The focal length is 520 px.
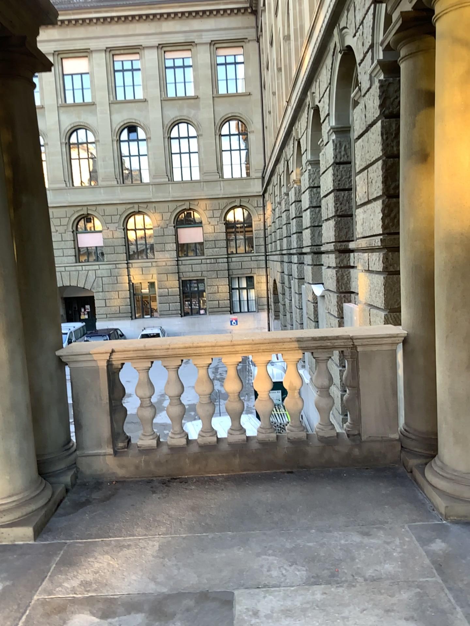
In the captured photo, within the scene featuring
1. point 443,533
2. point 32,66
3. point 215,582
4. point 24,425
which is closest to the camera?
point 215,582

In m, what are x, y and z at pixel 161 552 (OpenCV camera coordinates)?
(-0.39, 1.35, 2.83)

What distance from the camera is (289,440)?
3881 millimetres

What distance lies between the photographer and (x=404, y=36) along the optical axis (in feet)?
11.6

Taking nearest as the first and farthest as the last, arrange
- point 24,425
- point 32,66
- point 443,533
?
point 443,533
point 24,425
point 32,66

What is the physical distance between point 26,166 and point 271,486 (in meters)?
2.84

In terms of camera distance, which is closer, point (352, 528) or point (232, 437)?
point (352, 528)

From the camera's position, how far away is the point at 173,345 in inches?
147

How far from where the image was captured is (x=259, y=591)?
2459 millimetres

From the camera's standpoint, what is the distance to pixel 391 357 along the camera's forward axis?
374cm

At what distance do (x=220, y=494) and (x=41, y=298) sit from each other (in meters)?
1.86

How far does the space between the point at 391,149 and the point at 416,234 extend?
2.27ft

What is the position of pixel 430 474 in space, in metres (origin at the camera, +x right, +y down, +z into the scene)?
(1.22, 1.05, 3.23)

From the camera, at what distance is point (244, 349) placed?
12.3 feet

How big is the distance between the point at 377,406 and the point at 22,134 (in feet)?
10.5

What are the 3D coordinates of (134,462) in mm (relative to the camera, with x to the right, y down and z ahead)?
(-725, 1140, 3795)

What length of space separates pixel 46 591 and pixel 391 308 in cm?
280

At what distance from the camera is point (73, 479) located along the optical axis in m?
3.77

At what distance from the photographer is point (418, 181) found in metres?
3.43

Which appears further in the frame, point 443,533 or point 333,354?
point 333,354

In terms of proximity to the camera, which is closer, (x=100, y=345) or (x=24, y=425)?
(x=24, y=425)

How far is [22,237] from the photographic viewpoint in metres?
3.57

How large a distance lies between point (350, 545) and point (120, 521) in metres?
1.39
